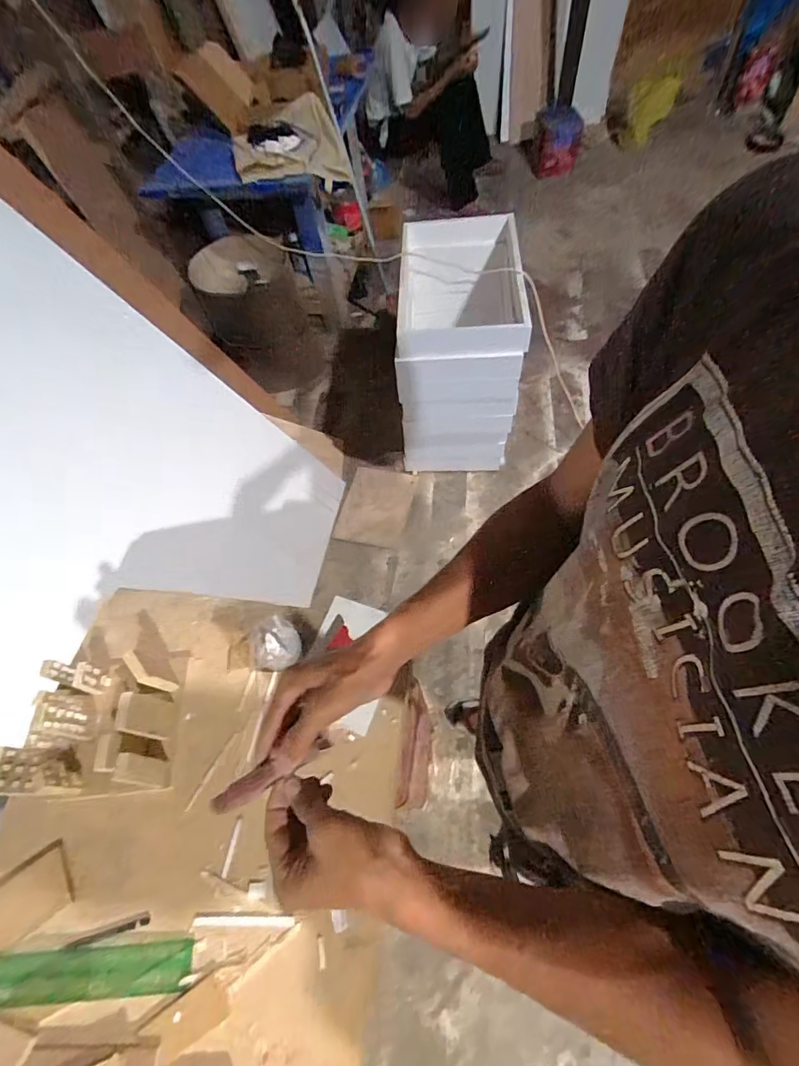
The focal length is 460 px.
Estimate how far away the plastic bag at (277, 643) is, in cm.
70.3
